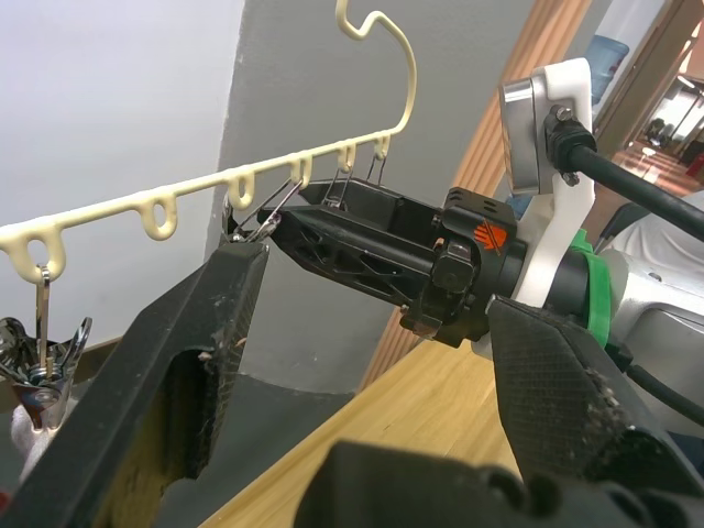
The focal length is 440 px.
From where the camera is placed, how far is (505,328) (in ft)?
0.323

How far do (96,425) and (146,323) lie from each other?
0.015 metres

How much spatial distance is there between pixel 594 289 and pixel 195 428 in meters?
0.139

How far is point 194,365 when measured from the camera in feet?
0.210

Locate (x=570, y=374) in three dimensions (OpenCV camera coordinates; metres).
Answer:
(0.037, 0.019, 0.073)

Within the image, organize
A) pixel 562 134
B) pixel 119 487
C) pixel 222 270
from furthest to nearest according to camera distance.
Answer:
pixel 562 134 → pixel 222 270 → pixel 119 487

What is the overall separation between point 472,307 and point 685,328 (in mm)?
71

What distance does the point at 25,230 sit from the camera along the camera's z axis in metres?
0.081

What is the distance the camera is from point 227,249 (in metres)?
0.087

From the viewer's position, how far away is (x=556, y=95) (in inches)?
5.17

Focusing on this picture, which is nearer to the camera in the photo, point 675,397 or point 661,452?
point 661,452

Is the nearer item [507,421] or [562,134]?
[507,421]

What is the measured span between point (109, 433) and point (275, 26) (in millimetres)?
916

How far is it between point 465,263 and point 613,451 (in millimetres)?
86

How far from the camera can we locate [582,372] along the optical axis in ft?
0.232

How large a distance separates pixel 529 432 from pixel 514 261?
0.270 feet

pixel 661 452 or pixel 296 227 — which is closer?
pixel 661 452

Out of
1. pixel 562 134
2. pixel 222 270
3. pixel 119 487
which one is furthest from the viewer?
pixel 562 134

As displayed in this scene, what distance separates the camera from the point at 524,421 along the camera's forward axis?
0.274 ft

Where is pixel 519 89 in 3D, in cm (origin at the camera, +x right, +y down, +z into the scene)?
(5.3, -5.5, 13.6)

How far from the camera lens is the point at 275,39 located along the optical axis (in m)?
0.840

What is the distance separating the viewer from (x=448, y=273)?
5.76 inches

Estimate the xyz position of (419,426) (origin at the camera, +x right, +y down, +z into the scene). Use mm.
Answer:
(67, 162, 430)
